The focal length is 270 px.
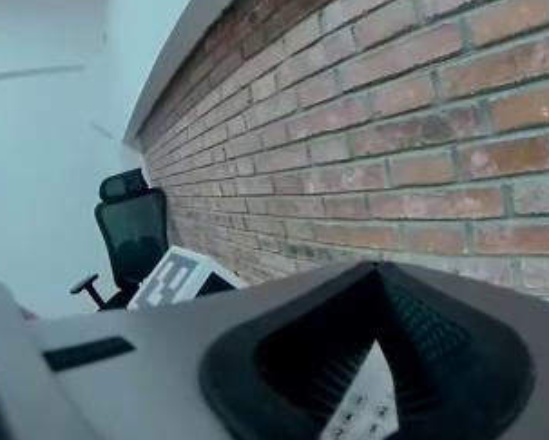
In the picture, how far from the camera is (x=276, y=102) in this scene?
589 mm

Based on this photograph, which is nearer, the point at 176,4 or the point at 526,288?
the point at 526,288

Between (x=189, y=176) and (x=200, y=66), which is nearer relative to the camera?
(x=200, y=66)

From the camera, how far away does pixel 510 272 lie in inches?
11.92

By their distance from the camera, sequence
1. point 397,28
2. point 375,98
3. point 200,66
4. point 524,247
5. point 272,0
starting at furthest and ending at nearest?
point 200,66 > point 272,0 > point 375,98 > point 397,28 > point 524,247

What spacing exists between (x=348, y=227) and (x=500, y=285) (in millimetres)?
296

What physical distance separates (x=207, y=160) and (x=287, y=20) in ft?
2.157

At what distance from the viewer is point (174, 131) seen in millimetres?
1315

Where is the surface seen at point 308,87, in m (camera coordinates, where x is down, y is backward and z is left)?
(-0.250, -0.489, -0.054)

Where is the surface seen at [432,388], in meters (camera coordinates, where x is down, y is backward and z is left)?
(0.058, -0.077, -0.044)

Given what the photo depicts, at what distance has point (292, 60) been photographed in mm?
500

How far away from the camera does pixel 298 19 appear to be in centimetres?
44.6

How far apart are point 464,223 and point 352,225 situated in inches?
8.98

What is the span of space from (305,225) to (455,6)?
0.542 metres

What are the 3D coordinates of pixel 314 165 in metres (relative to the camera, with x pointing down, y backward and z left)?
(-0.109, -0.558, -0.078)

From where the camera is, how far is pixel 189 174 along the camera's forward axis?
1294mm

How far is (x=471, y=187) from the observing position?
30.3cm

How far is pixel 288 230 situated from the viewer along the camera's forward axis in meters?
0.730

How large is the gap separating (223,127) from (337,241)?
512 mm

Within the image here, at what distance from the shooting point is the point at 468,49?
22.9 cm

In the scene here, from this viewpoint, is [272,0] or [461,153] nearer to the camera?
[461,153]

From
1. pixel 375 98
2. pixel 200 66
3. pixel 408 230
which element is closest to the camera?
pixel 375 98

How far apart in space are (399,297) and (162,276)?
0.190 m
